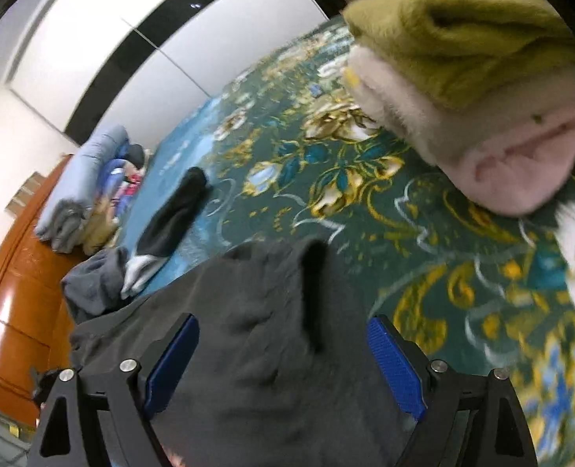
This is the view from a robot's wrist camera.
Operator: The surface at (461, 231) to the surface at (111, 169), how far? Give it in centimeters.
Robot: approximately 141.2 cm
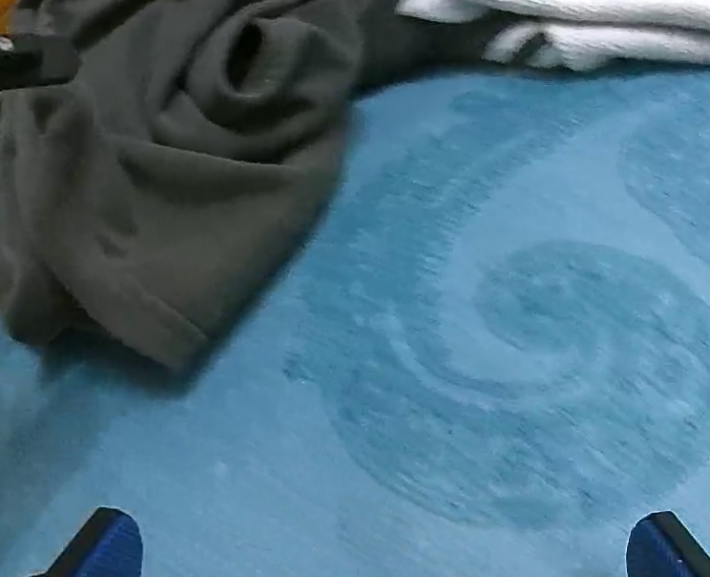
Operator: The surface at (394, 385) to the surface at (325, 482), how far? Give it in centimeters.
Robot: approximately 3.6 cm
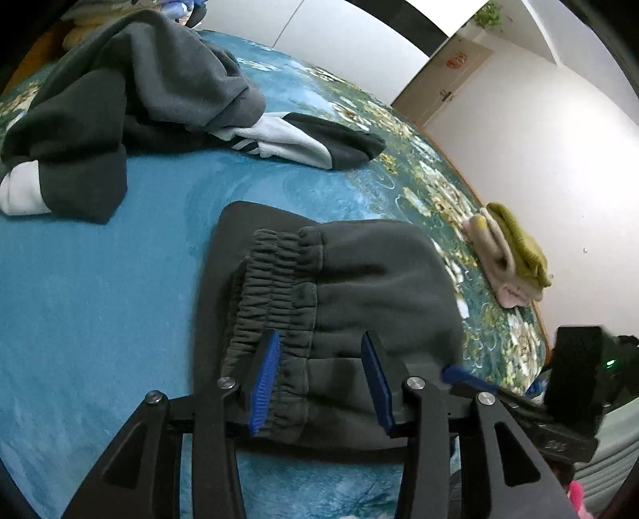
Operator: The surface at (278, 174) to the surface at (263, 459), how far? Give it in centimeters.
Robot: approximately 30.4 cm
